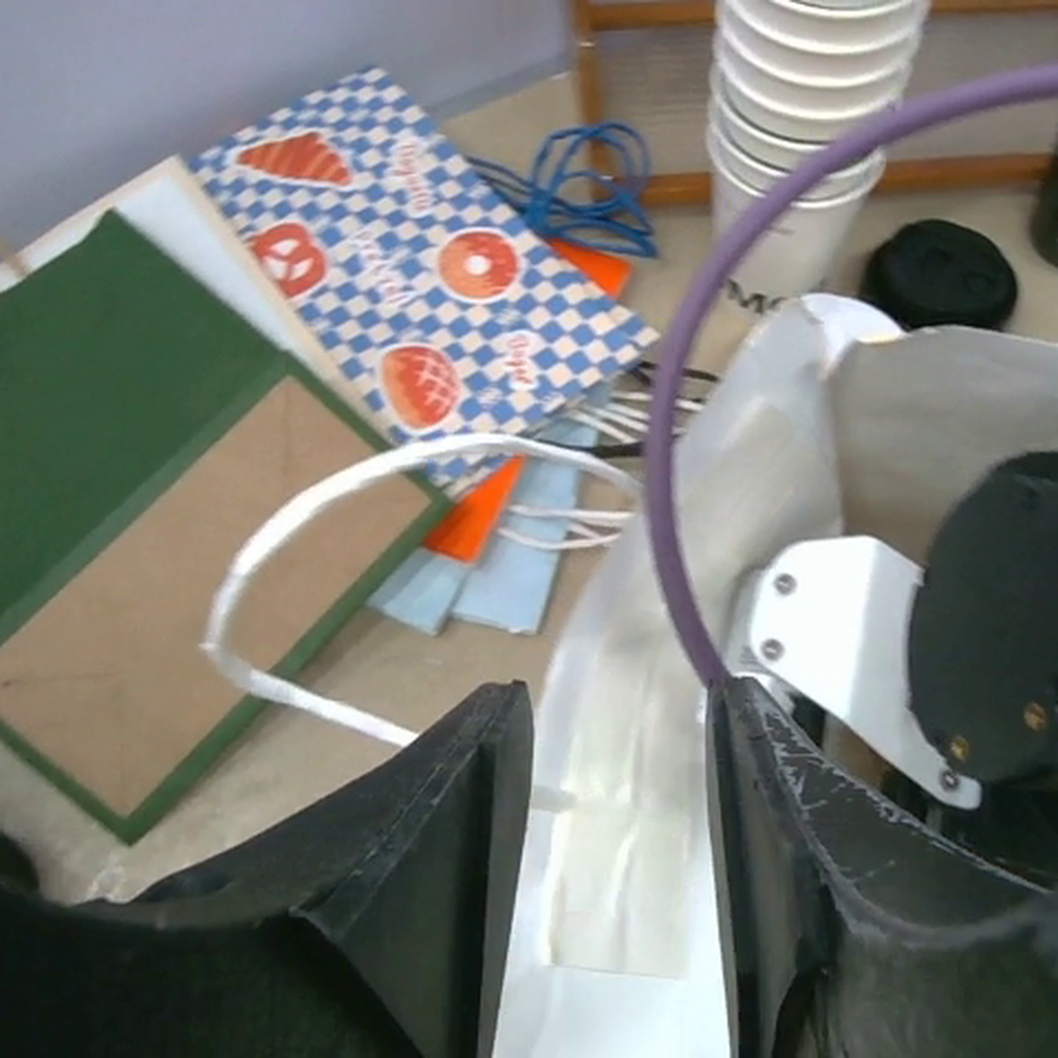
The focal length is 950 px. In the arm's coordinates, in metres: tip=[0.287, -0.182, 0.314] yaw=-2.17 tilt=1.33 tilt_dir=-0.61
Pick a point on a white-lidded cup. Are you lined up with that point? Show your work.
White-lidded cup: at (816, 93)
Where the gripper would land if lowered vertically: (620, 816)
Offset right in the picture ~ 0.075 m
Offset up in the picture ~ 0.313 m
Picture right, in the arm's axes = (cos(yaw), sin(yaw)) = (cos(-2.17), sin(-2.17)) = (-0.564, -0.826)
Picture up, in the arm's axes = (-sin(yaw), cos(yaw)) = (0.826, -0.564)
Move = offset right * picture right + offset up * picture up = 0.075 * (-0.564, -0.826) + 0.313 * (0.826, -0.564) = (0.216, -0.238) m
New position = tip + move = (0.287, -0.182) + (0.216, -0.238) = (0.503, -0.420) m
Distance to move = sqrt(0.216**2 + (-0.238)**2) = 0.321 m
Lined up (within 0.02 m)? 0.321 >= 0.02, so no
